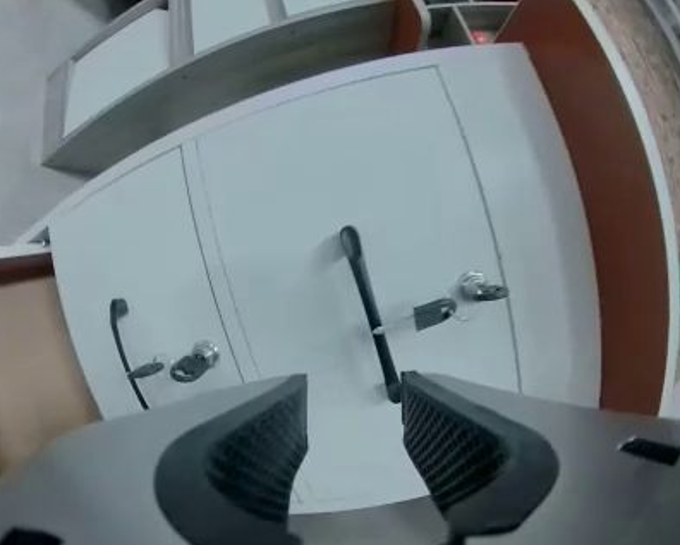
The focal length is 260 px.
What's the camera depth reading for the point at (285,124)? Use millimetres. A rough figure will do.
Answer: 149
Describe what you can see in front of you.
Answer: A white cabinet or drawer unit with dark handles and silver locks fills most of the view, and keys hang from the locks. Reddish-brown panels and some open grey shelving or framing surround it. Your two black, textured gripper fingers reach in from the bottom of the view.
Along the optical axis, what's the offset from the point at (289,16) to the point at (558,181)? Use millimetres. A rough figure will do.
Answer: -123
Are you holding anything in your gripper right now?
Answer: No, it's open and empty.
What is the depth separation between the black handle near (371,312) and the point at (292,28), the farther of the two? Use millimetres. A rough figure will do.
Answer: 129
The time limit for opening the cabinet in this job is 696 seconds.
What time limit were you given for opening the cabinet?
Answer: 696 seconds
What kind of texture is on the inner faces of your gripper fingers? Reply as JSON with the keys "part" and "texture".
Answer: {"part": "inner faces of the gripper fingers", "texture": "raised grid or crosshatch"}
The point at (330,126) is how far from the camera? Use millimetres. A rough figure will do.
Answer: 146
